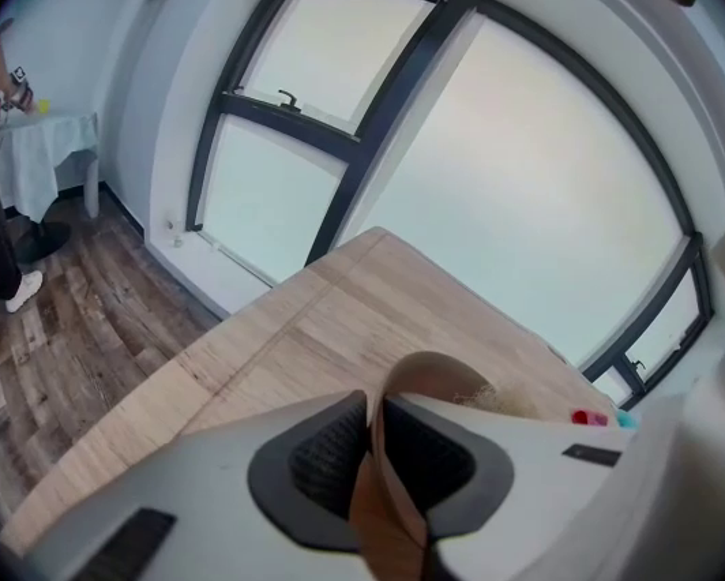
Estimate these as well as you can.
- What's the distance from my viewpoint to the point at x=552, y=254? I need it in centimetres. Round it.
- 66 cm.
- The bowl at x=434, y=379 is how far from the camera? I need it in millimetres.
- 119 mm.
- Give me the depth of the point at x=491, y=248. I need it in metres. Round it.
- 0.74 m.
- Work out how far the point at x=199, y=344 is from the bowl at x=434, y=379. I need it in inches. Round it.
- 6 in.
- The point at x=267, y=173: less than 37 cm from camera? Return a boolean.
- False
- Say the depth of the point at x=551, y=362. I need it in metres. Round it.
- 0.39 m.
